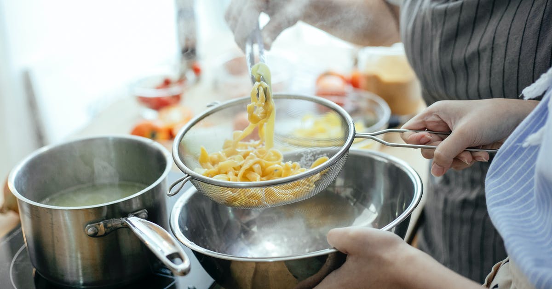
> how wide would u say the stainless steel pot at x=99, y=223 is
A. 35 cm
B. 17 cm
B
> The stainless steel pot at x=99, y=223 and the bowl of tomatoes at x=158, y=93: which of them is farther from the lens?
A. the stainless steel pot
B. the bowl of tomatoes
B
